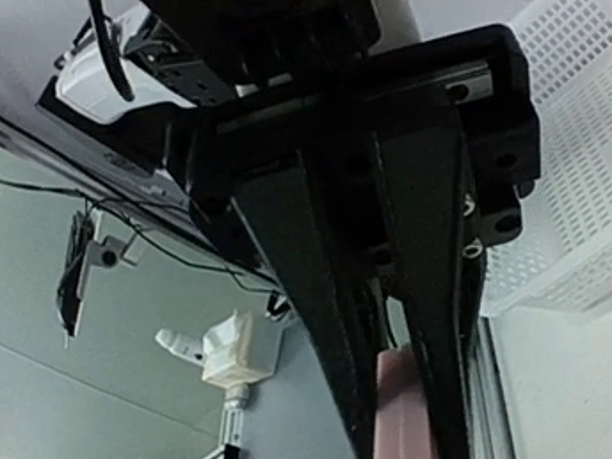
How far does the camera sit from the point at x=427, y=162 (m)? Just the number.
0.139
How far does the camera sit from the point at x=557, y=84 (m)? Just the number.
0.657
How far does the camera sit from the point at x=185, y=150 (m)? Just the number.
0.168
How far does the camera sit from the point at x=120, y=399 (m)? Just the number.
1.915
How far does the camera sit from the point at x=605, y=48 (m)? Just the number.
0.611
